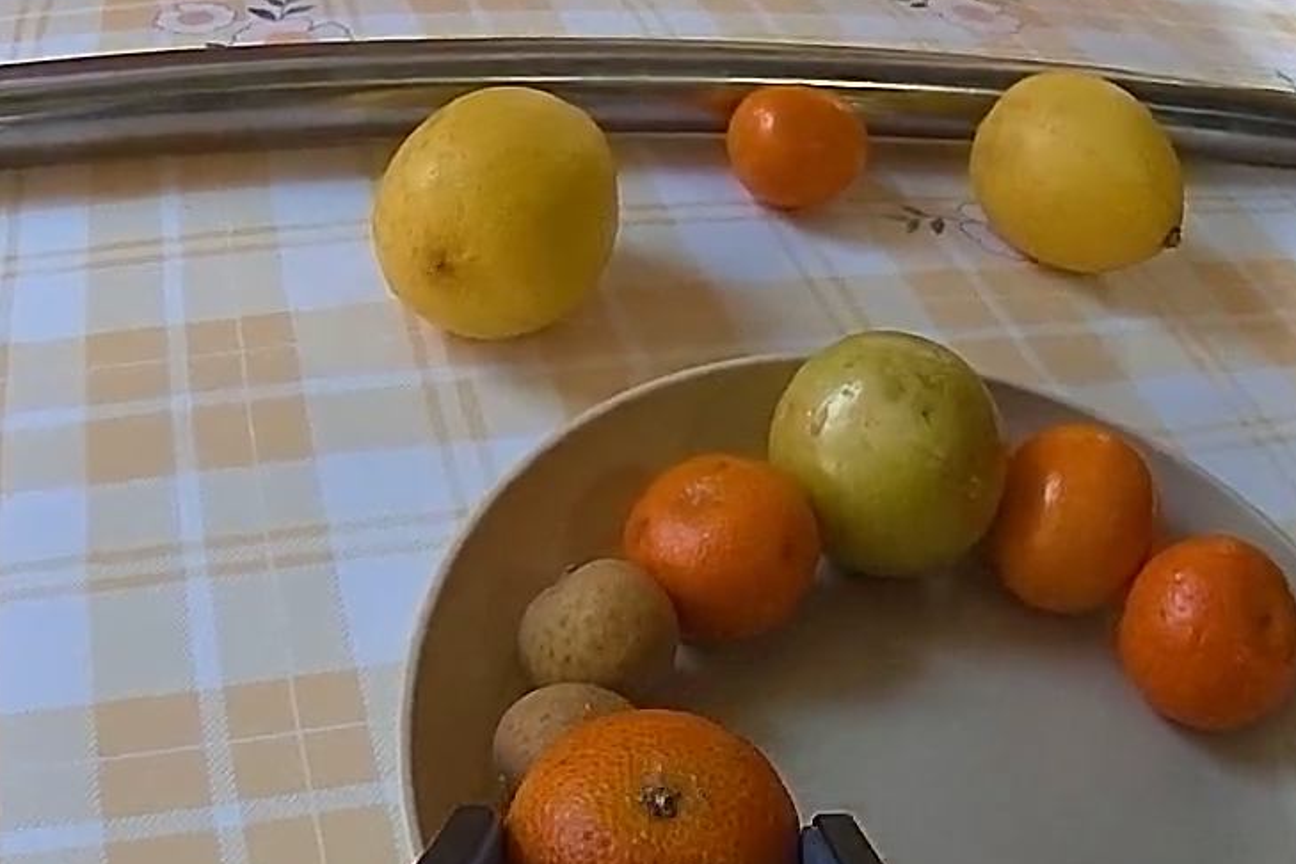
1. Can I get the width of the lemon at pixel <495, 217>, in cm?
5.2
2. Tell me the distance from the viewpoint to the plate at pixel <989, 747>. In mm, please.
245
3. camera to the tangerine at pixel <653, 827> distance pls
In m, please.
0.146
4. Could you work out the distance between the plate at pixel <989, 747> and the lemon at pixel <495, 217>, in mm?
147
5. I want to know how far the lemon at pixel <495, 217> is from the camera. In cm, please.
27.4
